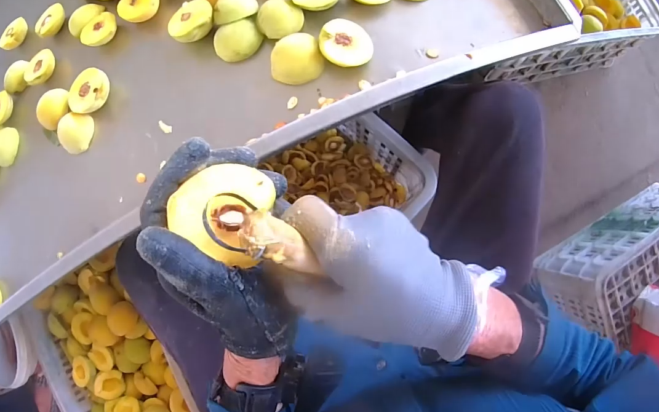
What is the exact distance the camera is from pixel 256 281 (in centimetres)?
21.1

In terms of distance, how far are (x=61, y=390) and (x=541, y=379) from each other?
870 millimetres

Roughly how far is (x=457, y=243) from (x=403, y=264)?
0.22 meters

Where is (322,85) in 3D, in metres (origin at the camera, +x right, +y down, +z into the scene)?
(-0.008, -0.148, 0.446)

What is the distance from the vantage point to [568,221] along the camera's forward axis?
82.8cm

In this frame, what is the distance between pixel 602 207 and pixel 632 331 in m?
0.43

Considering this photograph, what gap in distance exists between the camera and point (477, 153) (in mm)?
376

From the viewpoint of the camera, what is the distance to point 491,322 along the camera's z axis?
21.6 centimetres

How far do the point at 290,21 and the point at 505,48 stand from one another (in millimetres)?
256

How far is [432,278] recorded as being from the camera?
0.21 m

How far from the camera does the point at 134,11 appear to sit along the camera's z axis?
44.3cm

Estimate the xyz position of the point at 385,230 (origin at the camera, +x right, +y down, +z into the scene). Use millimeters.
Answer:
(30, 13, 205)

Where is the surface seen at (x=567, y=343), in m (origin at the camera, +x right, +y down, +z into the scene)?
(0.180, 0.096, 0.229)

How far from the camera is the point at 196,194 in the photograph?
0.660ft

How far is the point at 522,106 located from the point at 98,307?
0.74 metres

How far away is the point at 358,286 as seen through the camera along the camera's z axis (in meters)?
0.20

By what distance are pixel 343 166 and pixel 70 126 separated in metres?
0.49

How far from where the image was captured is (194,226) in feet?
0.66
